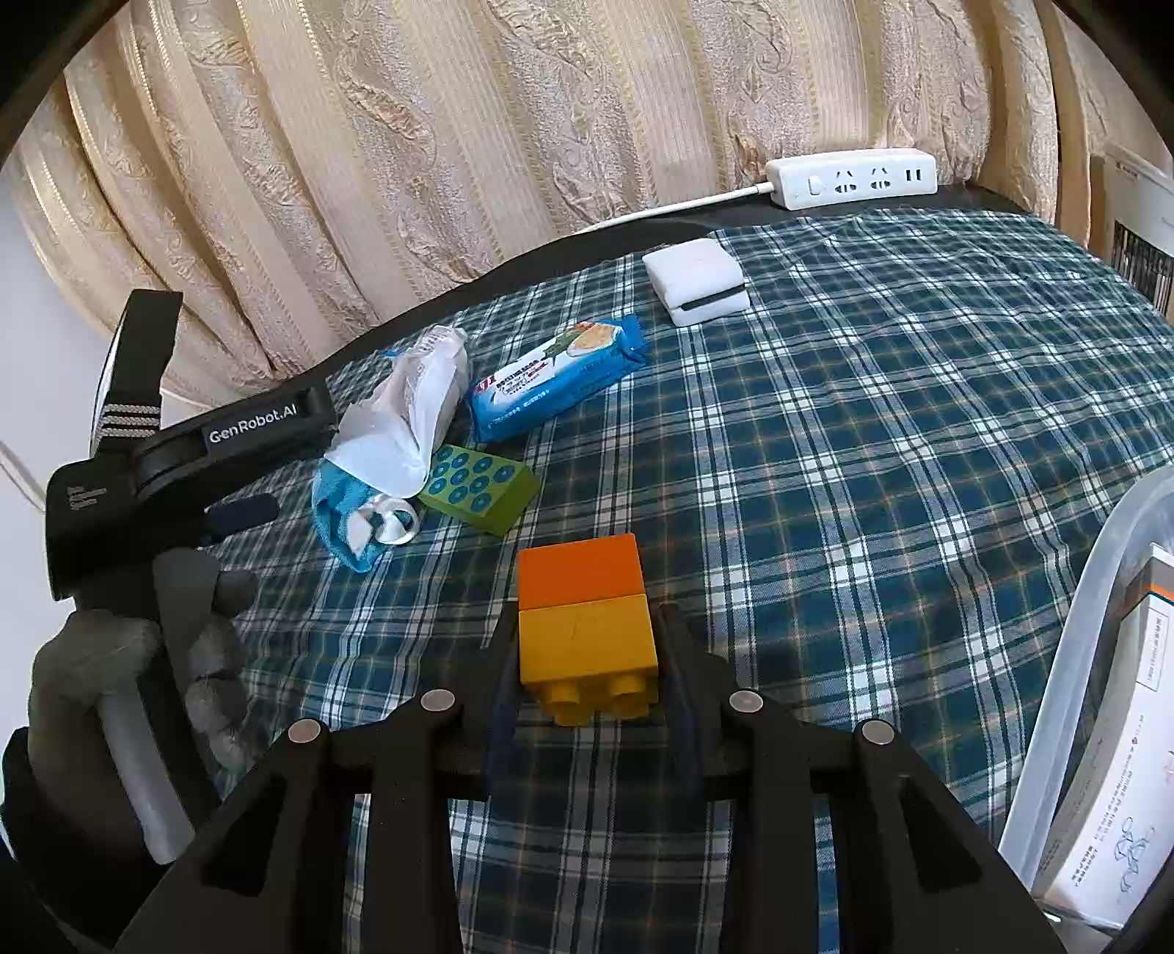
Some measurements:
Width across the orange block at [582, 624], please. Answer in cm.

3.2

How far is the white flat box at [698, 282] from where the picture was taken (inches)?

8.4

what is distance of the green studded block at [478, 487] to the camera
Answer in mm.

183

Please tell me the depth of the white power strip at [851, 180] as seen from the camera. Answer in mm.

277

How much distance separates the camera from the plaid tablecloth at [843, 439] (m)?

0.149

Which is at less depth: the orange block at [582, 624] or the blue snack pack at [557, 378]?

orange block

